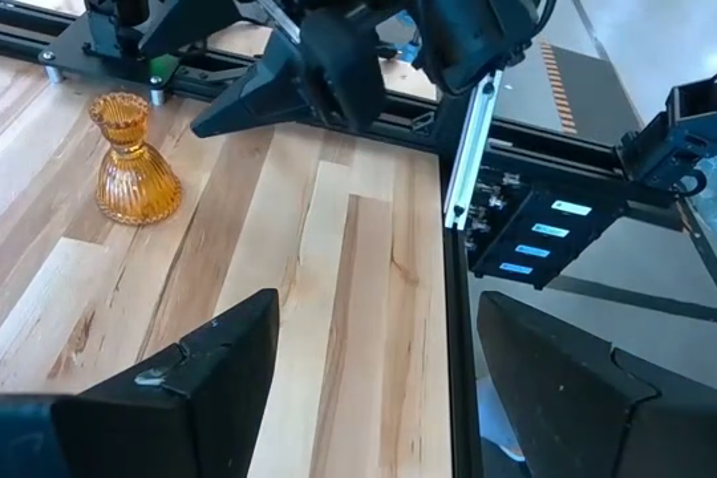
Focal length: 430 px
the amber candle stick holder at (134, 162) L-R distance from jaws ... 17.3 cm left.
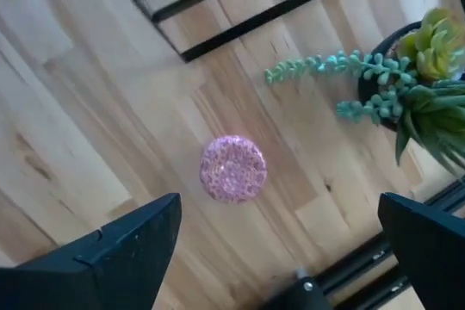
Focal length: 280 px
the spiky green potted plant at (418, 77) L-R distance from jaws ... 12.2 cm right.
